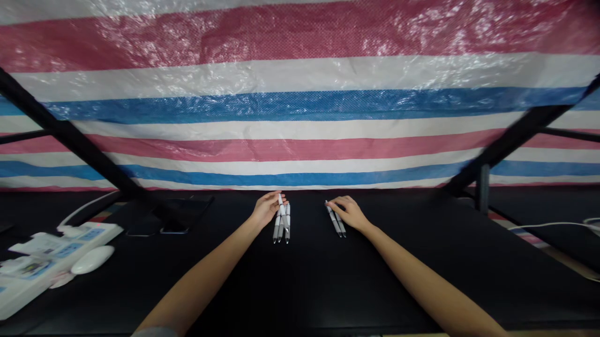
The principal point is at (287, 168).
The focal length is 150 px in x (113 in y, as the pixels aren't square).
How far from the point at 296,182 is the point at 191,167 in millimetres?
302

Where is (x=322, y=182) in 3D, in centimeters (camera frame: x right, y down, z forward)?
(10.6, 5.6, 45.4)

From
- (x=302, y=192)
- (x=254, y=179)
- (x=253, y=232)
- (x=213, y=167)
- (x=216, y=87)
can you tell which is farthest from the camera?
(x=302, y=192)

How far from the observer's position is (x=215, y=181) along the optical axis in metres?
0.46

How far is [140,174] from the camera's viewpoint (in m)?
0.50

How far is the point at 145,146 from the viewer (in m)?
0.37

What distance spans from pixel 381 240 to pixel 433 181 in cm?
40.3

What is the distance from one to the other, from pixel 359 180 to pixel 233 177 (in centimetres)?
38.0

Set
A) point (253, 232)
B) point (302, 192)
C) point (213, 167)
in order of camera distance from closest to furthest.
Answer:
point (253, 232), point (213, 167), point (302, 192)

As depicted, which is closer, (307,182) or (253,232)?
(253,232)

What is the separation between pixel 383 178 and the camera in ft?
1.49

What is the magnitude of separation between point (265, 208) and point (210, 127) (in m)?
0.30

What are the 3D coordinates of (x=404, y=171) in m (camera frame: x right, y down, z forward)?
(0.356, 0.012, 0.451)

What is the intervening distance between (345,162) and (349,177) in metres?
0.08

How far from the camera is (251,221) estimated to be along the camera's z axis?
1.186 ft

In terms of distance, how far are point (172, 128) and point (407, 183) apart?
74.1 cm

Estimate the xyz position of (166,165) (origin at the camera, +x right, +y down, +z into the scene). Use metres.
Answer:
(-0.346, -0.015, 0.421)

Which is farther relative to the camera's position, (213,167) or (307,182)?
(307,182)

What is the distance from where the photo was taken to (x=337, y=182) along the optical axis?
455 millimetres

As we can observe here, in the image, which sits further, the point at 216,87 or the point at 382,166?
the point at 382,166

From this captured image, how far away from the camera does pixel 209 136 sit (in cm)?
36.4

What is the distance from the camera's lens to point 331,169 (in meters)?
0.40

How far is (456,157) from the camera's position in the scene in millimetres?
444
